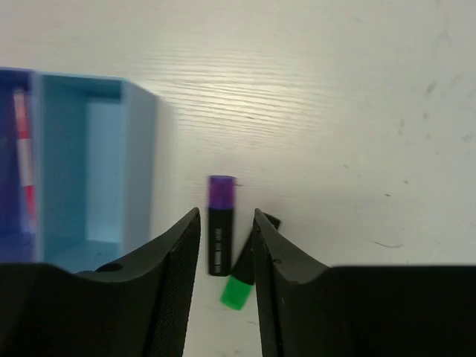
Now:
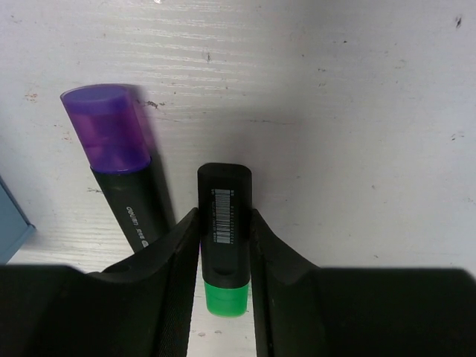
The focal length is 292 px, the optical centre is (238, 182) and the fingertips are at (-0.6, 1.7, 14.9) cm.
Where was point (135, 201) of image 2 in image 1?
[221, 224]
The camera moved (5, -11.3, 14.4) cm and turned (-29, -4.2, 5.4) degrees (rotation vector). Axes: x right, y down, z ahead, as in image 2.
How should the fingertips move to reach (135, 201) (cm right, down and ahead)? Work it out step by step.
In image 1: (221, 224)
Lens distortion: small
Without the rotation = (221, 224) rotated by (29, 4.2, -5.4) degrees = (239, 72)
Disparity in y = 72 - 201 = -129 px
Pixels from centre = 72 - 182 = -110 px
Depth = (focal length * move down - pixels from centre * move ahead) / disparity = (292 * (-11.3) - (-110) * 14.4) / (-129) = (-3299.6 - (-1584)) / (-129) = -1715.6 / (-129) = 13.3 cm
Right of the camera = (x - centre x) * depth / focal length = (135 - 238) * 13.3 / 292 = -4.7 cm
Down from the camera = (y - centre y) * depth / focal length = (201 - 182) * 13.3 / 292 = 0.9 cm
From the fingertips = (right, down, depth) - fingertips = (-4.7, 0.9, 13.3) - (-0.6, 1.7, 14.9) = (-4.1, -0.8, -1.6) cm
Is that point where the fingertips would close? maybe
